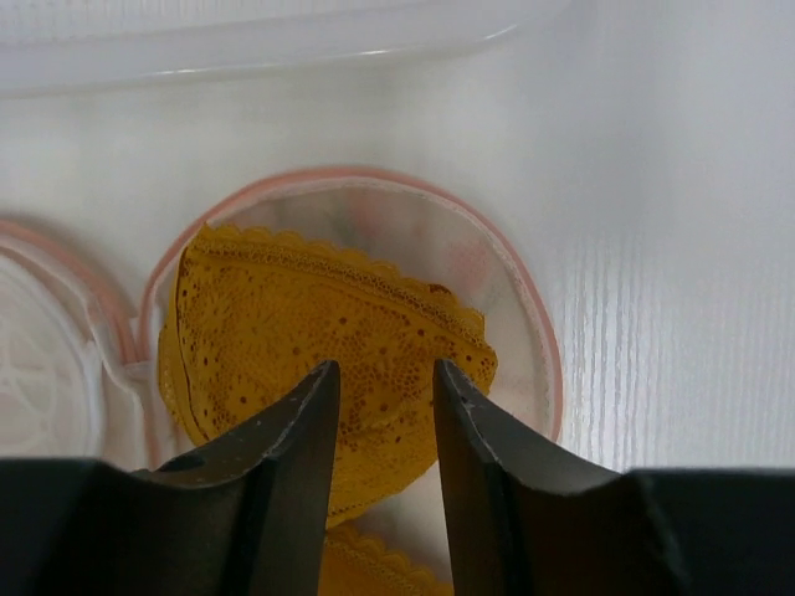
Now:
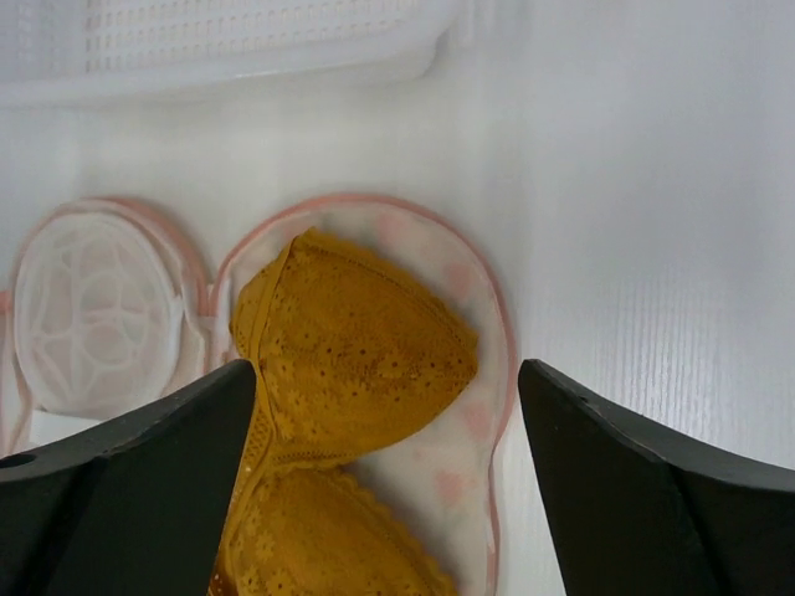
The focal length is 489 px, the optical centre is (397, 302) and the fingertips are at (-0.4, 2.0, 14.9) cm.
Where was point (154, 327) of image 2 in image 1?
[64, 386]
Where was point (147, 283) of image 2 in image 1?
[41, 331]
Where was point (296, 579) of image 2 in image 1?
out of view
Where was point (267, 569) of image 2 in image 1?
out of view
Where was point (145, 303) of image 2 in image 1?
[46, 356]
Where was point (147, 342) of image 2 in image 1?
[57, 407]
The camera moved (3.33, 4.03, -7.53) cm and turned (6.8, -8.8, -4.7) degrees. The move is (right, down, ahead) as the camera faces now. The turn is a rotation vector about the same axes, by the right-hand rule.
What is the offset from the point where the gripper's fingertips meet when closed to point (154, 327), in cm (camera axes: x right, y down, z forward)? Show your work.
In image 1: (64, 386)
Lens distortion: small
Corrected for the turn = (64, 386) rotated by (-6.8, 8.8, 4.7) degrees = (151, 414)
Disparity in y = 414 − 327 = 87 px
Pixels from centre = 414 − 302 = 112 px
Depth = (focal length × move down − pixels from centre × move ahead) / disparity = (489 × 4.03 − 112 × (-7.53)) / 87 = (1970.67 − (-843.36)) / 87 = 2814.03 / 87 = 32.3 cm
Right of the camera ≈ -16.2 cm
Down from the camera ≈ 1.7 cm
Offset = (right, down, depth) − fingertips = (-16.2, 1.7, 32.3) − (-0.4, 2.0, 14.9) = (-15.8, -0.3, 17.4) cm
Would closing now pinch that exact spot? no
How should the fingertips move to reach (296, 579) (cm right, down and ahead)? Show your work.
In image 1: out of view, so can't triangulate
Depth ≈ 26.8 cm
Right of the camera ≈ -5.6 cm
Down from the camera ≈ 15.4 cm
Offset = (right, down, depth) − fingertips = (-5.6, 15.4, 26.8) − (-0.4, 2.0, 14.9) = (-5.2, 13.4, 11.9) cm
Would closing now pinch that exact spot? no
